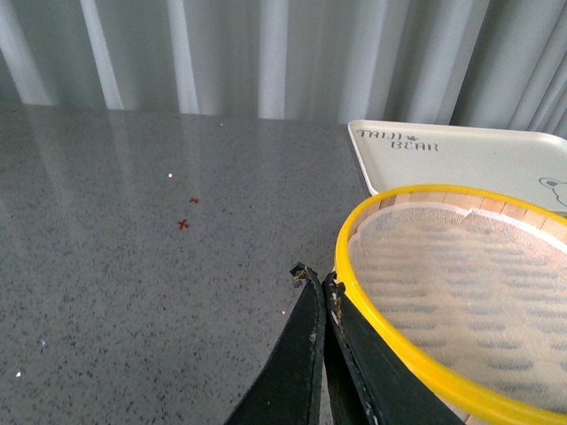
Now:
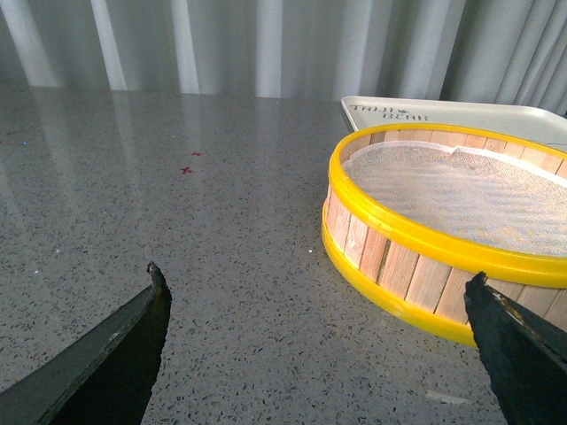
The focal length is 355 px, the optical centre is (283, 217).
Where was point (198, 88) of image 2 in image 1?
[198, 109]
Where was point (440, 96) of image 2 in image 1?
[452, 117]
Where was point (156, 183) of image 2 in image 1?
[151, 243]
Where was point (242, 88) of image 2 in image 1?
[244, 109]
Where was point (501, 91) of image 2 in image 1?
[516, 115]
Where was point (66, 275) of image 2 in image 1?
[51, 379]
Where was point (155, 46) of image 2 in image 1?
[153, 65]
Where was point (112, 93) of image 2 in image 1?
[107, 114]
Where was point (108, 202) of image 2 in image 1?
[99, 270]
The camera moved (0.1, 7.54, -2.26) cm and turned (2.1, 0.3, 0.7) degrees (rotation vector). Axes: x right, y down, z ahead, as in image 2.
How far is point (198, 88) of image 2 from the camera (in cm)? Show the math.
Match in image 1: (198, 109)
Lens distortion: small
Corrected for the turn = (198, 109) rotated by (-2.1, -0.3, -0.7) degrees = (196, 124)
Disparity in y = 124 - 88 = 36 px
Pixels from centre = 124 - 217 = -93 px
Depth = (focal length × move down - pixels from centre × move ahead) / disparity = (355 × 7.54 - (-93) × (-2.26)) / 36 = (2676.7 - 210.18) / 36 = 2466.52 / 36 = 68.5 cm
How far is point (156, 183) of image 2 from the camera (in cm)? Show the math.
Match in image 1: (151, 243)
Lens distortion: small
Corrected for the turn = (151, 243) rotated by (-2.1, -0.3, -0.7) degrees = (149, 258)
Disparity in y = 258 - 183 = 75 px
Pixels from centre = 258 - 217 = 41 px
Depth = (focal length × move down - pixels from centre × move ahead) / disparity = (355 × 7.54 - 41 × (-2.26)) / 75 = (2676.7 - (-92.66)) / 75 = 2769.36 / 75 = 36.9 cm
